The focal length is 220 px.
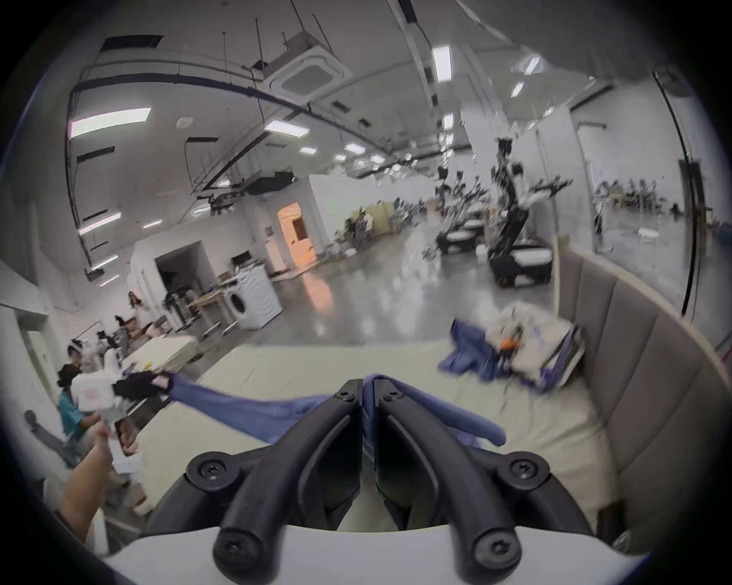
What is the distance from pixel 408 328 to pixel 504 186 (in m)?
1.707

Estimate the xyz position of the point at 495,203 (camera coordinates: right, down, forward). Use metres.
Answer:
(2.173, -1.494, 3.015)

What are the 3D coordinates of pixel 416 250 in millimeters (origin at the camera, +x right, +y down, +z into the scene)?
(1108, -928, 4643)

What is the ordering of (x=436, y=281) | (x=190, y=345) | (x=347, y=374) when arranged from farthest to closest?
1. (x=436, y=281)
2. (x=190, y=345)
3. (x=347, y=374)

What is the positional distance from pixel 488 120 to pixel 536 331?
5.767 metres

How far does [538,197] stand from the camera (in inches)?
56.44

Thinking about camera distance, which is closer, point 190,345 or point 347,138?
point 190,345

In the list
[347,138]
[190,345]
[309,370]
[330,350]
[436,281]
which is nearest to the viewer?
[309,370]

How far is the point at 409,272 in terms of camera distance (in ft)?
11.316

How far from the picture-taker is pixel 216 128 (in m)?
3.776

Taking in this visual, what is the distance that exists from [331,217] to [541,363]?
277.20 inches

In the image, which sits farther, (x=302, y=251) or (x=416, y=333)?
(x=302, y=251)

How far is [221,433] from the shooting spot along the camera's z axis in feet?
2.101

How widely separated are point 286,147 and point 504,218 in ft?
23.806

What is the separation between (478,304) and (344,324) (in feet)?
4.695

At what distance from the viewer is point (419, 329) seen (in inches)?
72.98

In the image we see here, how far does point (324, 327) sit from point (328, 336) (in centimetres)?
26.4

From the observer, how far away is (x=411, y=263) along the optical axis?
12.801ft

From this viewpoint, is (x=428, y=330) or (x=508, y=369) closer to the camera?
(x=508, y=369)

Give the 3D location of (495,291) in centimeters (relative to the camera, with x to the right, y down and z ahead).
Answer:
(135.7, -1.8, 202.4)

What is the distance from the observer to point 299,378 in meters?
0.909

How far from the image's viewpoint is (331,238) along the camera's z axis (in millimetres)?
6896

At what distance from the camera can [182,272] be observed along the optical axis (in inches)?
215.53
